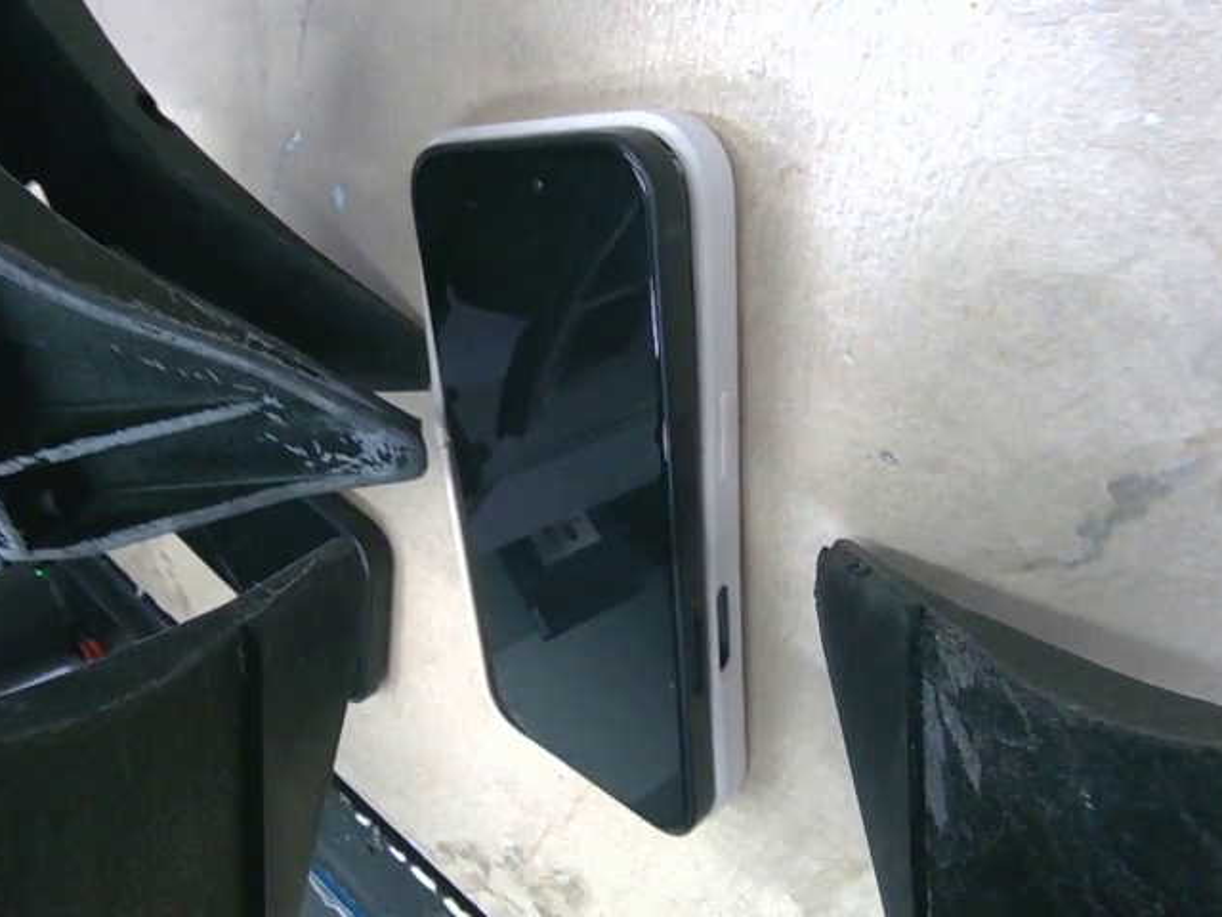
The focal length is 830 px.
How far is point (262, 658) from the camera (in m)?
0.104
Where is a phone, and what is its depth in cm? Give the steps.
Position in the image: (577, 440)
Endpoints: (566, 117), (628, 808)
Apparent size = √((628 - 566)² + (808 - 117)²) = 694 px
Real size ≈ 14.6 cm
Distance from the camera = focal length · real size / apparent size = 830 · 14.6 / 694 = 17.5 cm
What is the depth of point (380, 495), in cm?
24.5
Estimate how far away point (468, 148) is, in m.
0.155
